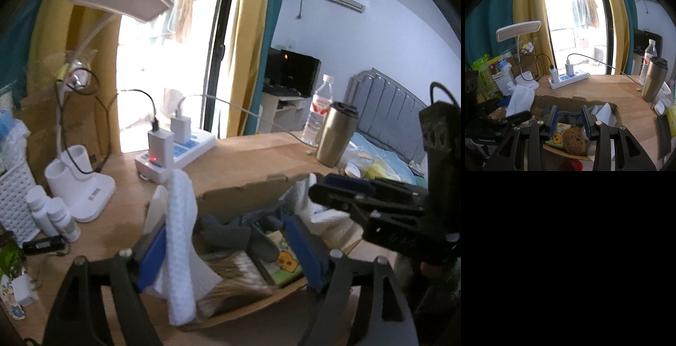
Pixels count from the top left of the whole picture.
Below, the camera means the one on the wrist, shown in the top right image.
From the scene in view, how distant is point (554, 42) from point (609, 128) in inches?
79.49

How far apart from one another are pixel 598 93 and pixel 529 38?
0.54 m

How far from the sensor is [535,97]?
9.21 inches

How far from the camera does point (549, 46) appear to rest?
0.46m

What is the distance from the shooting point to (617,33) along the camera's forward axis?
0.59 metres

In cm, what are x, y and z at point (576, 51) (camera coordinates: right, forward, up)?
(18.5, 182.4, 83.8)

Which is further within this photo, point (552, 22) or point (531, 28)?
point (552, 22)

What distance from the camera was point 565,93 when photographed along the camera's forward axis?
328 mm

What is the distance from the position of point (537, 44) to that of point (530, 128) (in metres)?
0.50

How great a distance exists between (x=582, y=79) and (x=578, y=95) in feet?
0.35

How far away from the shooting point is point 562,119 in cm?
19.7

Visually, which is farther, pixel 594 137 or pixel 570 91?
pixel 570 91

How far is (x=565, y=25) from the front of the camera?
1387 millimetres

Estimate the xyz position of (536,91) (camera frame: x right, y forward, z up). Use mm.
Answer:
(-152, 362, -25)

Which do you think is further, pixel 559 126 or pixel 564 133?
pixel 559 126

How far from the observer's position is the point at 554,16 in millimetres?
1277

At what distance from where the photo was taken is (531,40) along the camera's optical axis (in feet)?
1.24
